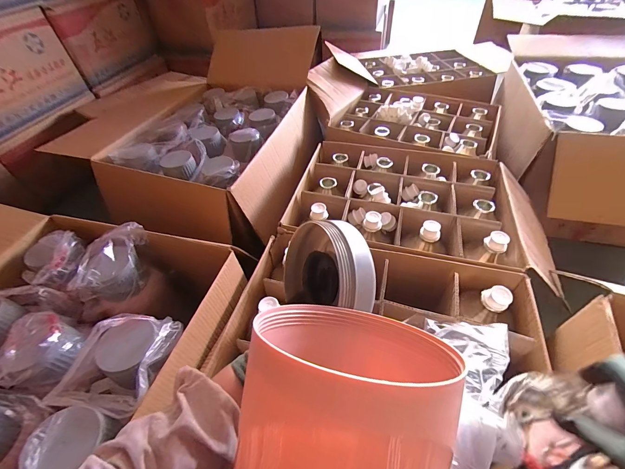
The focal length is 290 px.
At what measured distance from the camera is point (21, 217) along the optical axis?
0.68 meters

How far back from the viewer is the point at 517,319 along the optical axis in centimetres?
59.8

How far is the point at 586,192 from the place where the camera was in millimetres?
917

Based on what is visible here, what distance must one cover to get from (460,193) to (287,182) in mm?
526

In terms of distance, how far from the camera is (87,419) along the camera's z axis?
41.3 centimetres

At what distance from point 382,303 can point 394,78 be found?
1.11 m

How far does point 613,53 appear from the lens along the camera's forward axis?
119.0 centimetres

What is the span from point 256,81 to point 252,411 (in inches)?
45.14

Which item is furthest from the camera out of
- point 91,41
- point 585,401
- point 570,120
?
point 91,41

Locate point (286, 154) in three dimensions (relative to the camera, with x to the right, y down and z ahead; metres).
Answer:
(-0.084, -0.260, 0.958)

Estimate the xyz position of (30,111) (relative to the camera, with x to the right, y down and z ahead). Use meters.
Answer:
(-0.963, -0.421, 1.004)

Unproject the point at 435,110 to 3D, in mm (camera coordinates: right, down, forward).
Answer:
(472, -477, 1129)

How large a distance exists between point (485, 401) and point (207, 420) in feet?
1.15

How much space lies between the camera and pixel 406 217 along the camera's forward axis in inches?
29.84

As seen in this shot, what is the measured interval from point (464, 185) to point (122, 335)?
33.94 inches

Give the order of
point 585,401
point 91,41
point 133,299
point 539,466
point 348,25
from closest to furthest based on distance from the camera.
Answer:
point 585,401, point 539,466, point 133,299, point 91,41, point 348,25

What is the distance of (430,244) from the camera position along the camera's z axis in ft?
2.33

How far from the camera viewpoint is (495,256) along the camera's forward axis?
671 millimetres

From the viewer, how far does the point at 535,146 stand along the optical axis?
91.2 cm

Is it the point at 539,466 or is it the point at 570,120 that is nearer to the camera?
the point at 539,466

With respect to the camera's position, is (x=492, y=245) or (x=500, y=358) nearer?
(x=500, y=358)

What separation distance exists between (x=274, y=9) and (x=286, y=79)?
120.7 cm

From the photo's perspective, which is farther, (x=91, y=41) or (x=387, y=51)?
(x=387, y=51)
